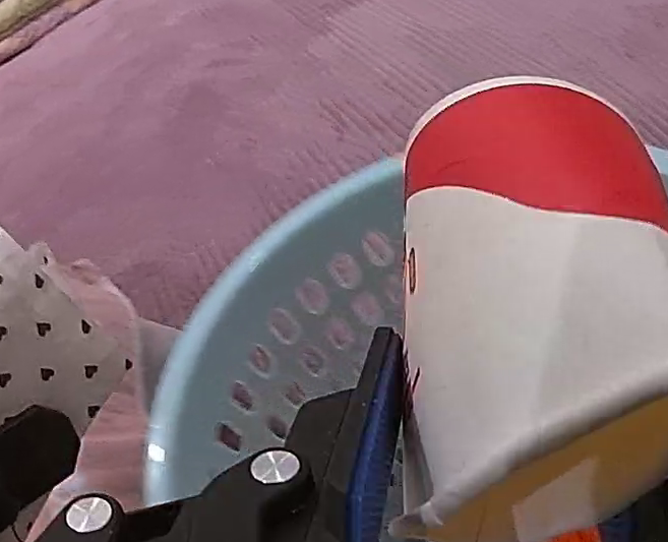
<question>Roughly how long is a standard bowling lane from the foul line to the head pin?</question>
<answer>It is 60 feet, or about 18.3 metres, long.</answer>
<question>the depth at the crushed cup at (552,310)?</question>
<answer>72 millimeters</answer>
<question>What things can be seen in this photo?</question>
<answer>A red and white paper container, a light blue basket with holes, black gripper parts, a white material with dark hearts, and a pinkish-purple fabric surface are in view.</answer>
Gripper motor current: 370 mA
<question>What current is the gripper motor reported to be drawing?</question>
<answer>The gripper motor is drawing 370 mA.</answer>
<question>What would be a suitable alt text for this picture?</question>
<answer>A robotic gripper beside a red and white paper container above a light blue perforated basket on pinkish-purple fabric.</answer>
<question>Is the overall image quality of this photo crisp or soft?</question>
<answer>Soft</answer>
